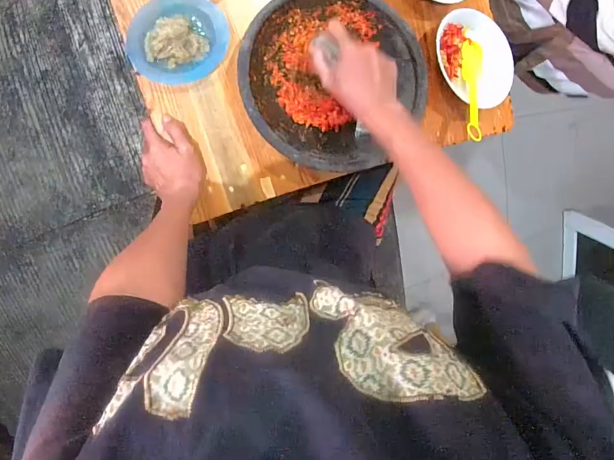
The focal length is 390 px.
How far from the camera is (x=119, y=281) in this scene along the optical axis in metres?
0.281

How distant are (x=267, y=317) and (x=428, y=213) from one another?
0.627 feet

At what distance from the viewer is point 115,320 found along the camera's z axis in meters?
0.242

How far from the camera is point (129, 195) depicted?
1184mm

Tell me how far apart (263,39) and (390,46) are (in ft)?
0.599

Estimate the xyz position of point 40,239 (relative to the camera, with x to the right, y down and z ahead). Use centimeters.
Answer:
(-91.9, 0.7, 112.5)

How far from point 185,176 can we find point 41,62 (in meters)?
0.954

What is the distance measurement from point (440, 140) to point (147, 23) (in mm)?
467

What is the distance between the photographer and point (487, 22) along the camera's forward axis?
0.516m

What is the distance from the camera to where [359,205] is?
61.8cm

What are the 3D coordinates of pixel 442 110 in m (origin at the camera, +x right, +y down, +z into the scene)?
(0.224, -0.199, 0.592)

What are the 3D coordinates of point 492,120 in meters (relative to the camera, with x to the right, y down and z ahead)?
(0.330, -0.200, 0.616)

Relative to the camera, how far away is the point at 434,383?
0.177 metres

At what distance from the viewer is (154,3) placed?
0.423 metres

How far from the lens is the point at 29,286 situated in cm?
114.1

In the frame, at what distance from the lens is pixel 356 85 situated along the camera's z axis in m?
0.417
